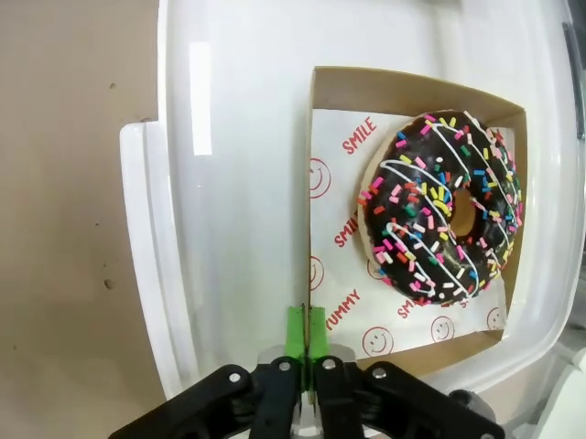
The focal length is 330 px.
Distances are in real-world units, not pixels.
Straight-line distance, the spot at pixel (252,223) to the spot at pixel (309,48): 3.6 in.
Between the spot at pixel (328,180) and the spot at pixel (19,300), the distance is 7.5 in.
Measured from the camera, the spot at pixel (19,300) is 5.9 in away.
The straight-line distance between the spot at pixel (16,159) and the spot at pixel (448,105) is 9.1 in.
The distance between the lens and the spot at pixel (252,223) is 6.2 in.
